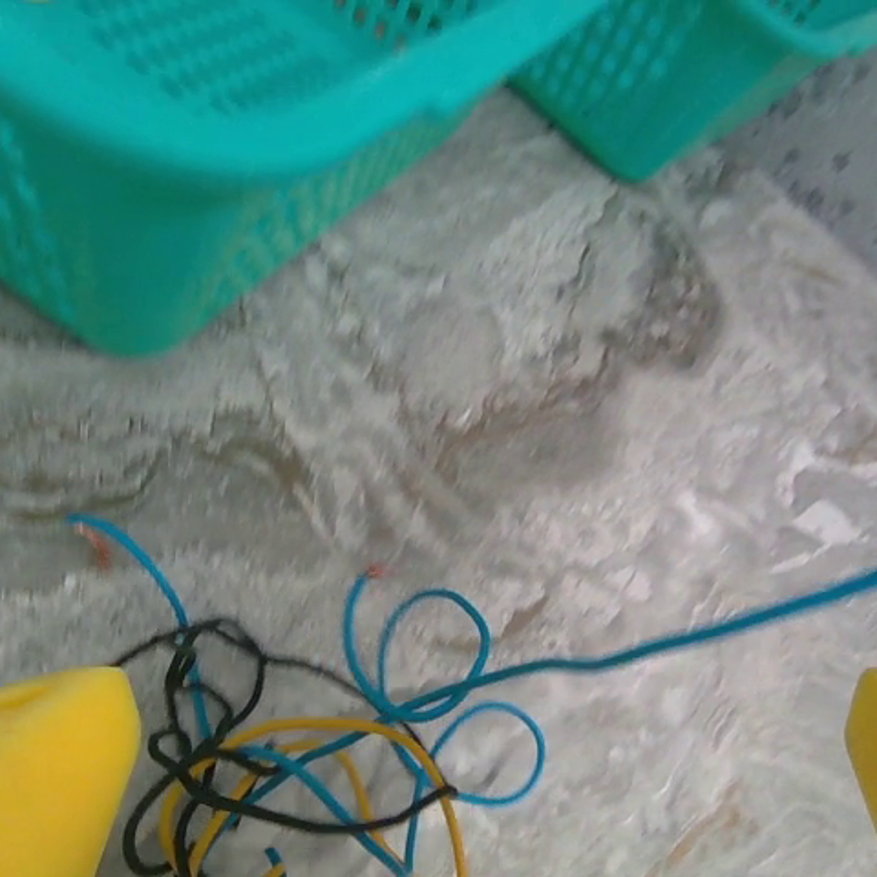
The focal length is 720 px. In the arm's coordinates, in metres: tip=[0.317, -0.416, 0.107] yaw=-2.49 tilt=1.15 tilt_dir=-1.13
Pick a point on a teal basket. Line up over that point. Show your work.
Teal basket: at (647, 83)
Going straight down, the gripper lands at: (324, 822)
Gap right in the picture ≈ 0.090 m
Gap up in the picture ≈ 0.292 m
Picture right, in the arm's axes = (cos(yaw), sin(yaw)) = (cos(-2.49), sin(-2.49)) = (-0.795, -0.606)
Picture up, in the arm's axes = (-sin(yaw), cos(yaw)) = (0.606, -0.795)
Move = gap right × picture right + gap up × picture up = 0.090 × (-0.795, -0.606) + 0.292 × (0.606, -0.795) = (0.105, -0.287) m
Target = tip + move = (0.317, -0.416) + (0.105, -0.287) = (0.422, -0.703) m
Length of the move = √(0.105² + (-0.287)²) = 0.306 m
Lined up before the move (within 0.02 m)? 0.306 ≥ 0.02, so no
